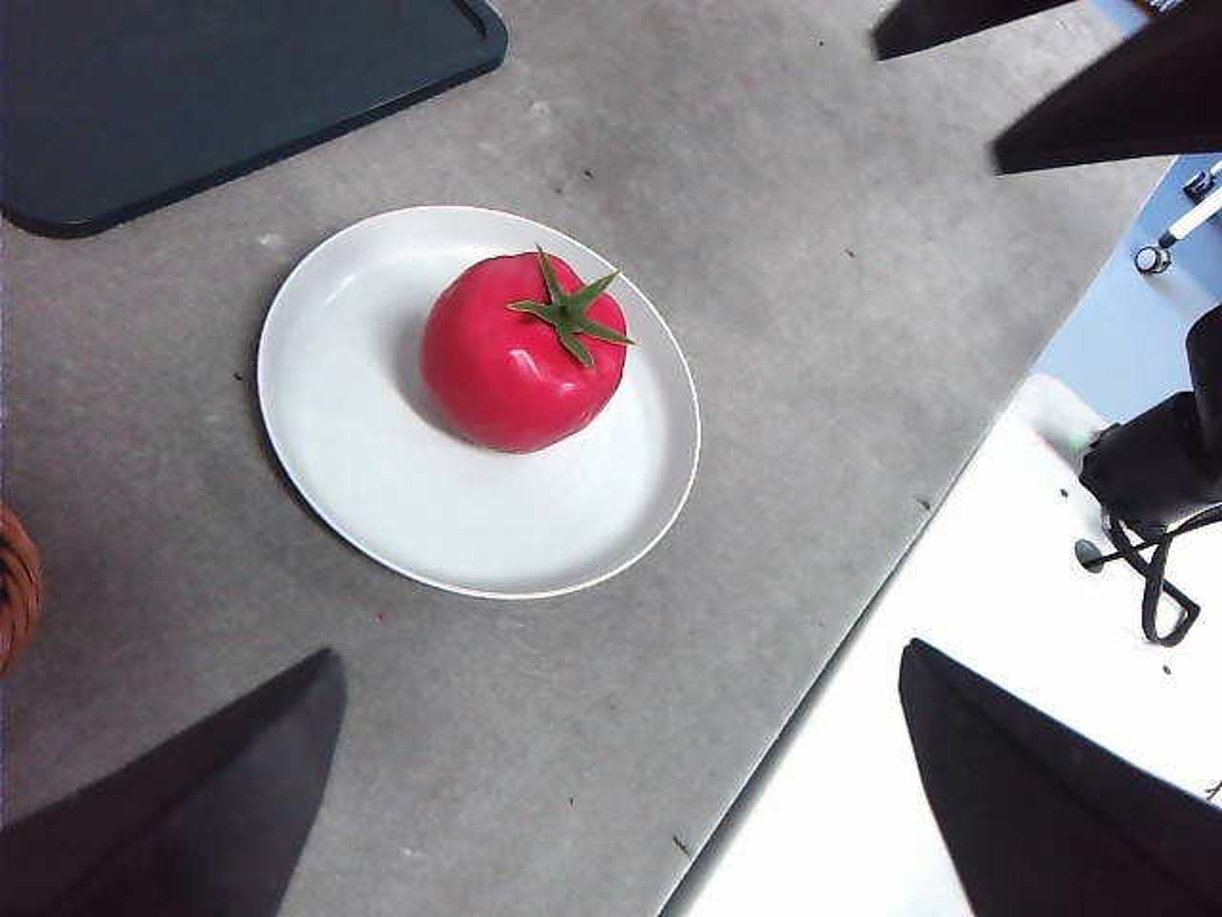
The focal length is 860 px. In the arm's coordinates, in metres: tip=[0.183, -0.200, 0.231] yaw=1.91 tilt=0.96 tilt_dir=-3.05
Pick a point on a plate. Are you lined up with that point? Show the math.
Plate: pixel (472, 520)
Where the gripper would land, going straight down: (426, 869)
Offset right in the picture ≈ 0.002 m
Offset up in the picture ≈ 0.126 m
Picture right, in the arm's axes = (cos(yaw), sin(yaw)) = (cos(1.91), sin(1.91)) = (-0.333, 0.943)
Picture up, in the arm's axes = (-sin(yaw), cos(yaw)) = (-0.943, -0.333)
Move = offset right · picture right + offset up · picture up = 0.002 · (-0.333, 0.943) + 0.126 · (-0.943, -0.333) = (-0.119, -0.040) m
Goal = tip + move = (0.183, -0.200) + (-0.119, -0.040) = (0.064, -0.240) m
Length of the move = √((-0.119)² + (-0.040)²) = 0.126 m
Lined up (within 0.02 m)? 0.126 ≥ 0.02, so no
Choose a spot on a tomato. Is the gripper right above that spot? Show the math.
Tomato: pixel (524, 352)
Where the gripper would land, going straight down: (426, 869)
Offset right in the picture ≈ 0.007 m
Offset up in the picture ≈ 0.166 m
Picture right, in the arm's axes = (cos(yaw), sin(yaw)) = (cos(1.91), sin(1.91)) = (-0.333, 0.943)
Picture up, in the arm's axes = (-sin(yaw), cos(yaw)) = (-0.943, -0.333)
Move = offset right · picture right + offset up · picture up = 0.007 · (-0.333, 0.943) + 0.166 · (-0.943, -0.333) = (-0.159, -0.049) m
Goal = tip + move = (0.183, -0.200) + (-0.159, -0.049) = (0.024, -0.249) m
Length of the move = √((-0.159)² + (-0.049)²) = 0.166 m
Lined up (within 0.02 m)? 0.166 ≥ 0.02, so no
